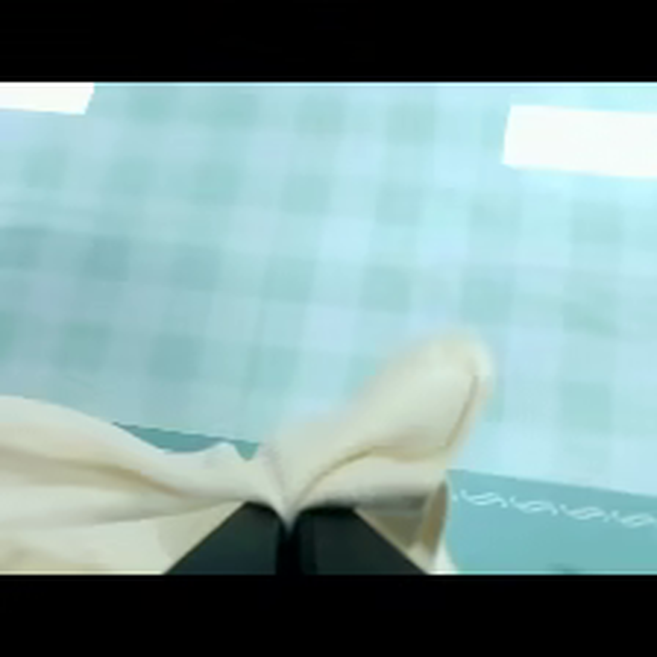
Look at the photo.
[request] How far is the surface at (646, 324) from where the picture was taken, in inches? Digits only.
[reply] 20.5
[request] How far is the surface at (579, 379) from me, looking through this camera, in inches? Digits only.
[reply] 20.3
[request] I need the actual distance from the surface at (535, 156) to the surface at (183, 162), not the on-screen one. Give it in inches. Digits only.
[reply] 12.0
[request] what depth is the surface at (535, 156) at
Give it in inches. Digits only.
[reply] 22.4
[request] Let me check the distance from the surface at (42, 332) to the surface at (151, 156). Give it in inches. Digits only.
[reply] 7.3
[request] How far does the surface at (151, 156) lie from the point of view of this shot, in inches? Digits only.
[reply] 23.9
[request] If you stretched a string from the surface at (579, 379) straight to the surface at (646, 324), how long would it be, in inches? Digits only.
[reply] 2.7
[request] What's the depth to the surface at (643, 230), in inches? Digits only.
[reply] 21.3
